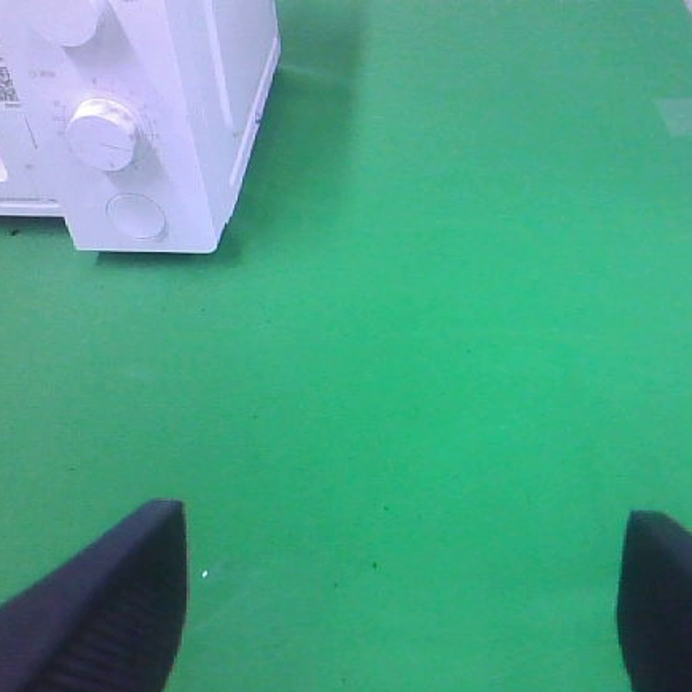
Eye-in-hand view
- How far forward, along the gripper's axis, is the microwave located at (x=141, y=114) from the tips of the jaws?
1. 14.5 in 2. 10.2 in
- 1
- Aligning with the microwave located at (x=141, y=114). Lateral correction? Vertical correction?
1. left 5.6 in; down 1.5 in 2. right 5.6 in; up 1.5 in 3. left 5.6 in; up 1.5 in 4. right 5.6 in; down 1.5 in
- 3
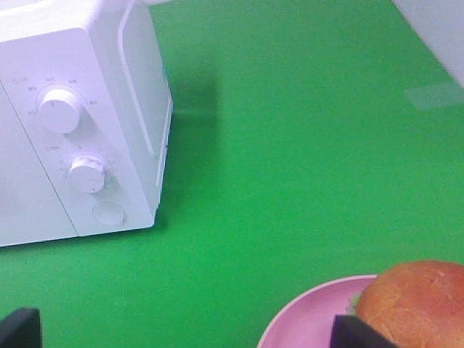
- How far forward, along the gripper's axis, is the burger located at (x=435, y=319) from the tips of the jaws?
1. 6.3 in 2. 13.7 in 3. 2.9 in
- 1
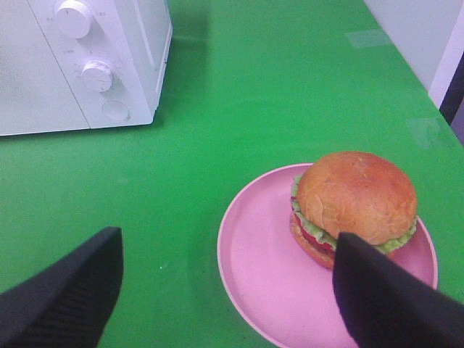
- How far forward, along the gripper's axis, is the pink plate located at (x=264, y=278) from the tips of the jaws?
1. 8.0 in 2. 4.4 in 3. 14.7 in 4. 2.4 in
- 1
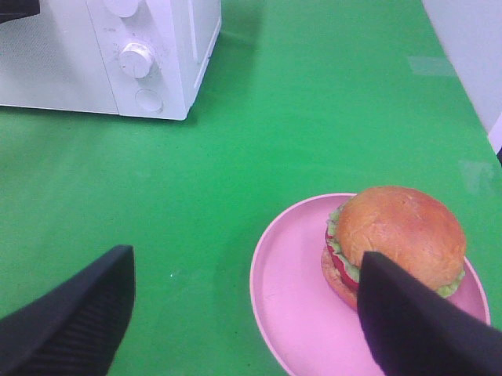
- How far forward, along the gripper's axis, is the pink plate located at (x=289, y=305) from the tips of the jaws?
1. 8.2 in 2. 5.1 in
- 1
